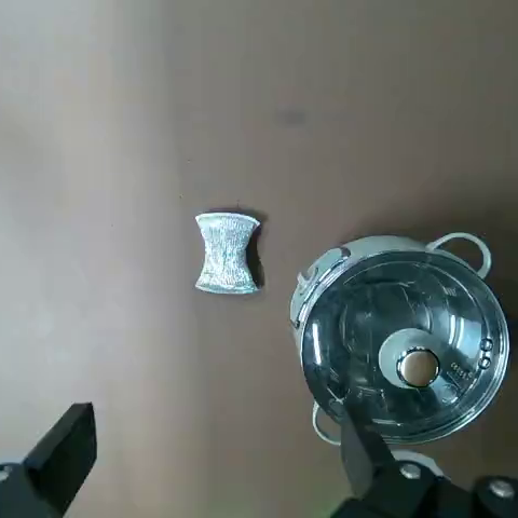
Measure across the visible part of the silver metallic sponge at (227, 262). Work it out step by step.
Actual span ≈ 11.8 cm
Opposite edges: (227, 213), (227, 292)
Span in the image = 292 − 213 = 79 px
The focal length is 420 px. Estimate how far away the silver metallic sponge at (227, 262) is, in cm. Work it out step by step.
Depth = focal length × actual span / span in the image = 420 × 11.8 / 79 = 62.7 cm
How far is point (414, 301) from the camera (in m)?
0.588
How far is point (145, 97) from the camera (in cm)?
60.3
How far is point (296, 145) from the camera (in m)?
0.595
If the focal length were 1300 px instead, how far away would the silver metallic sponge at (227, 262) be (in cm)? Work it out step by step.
Depth = focal length × actual span / span in the image = 1300 × 11.8 / 79 = 194.2 cm
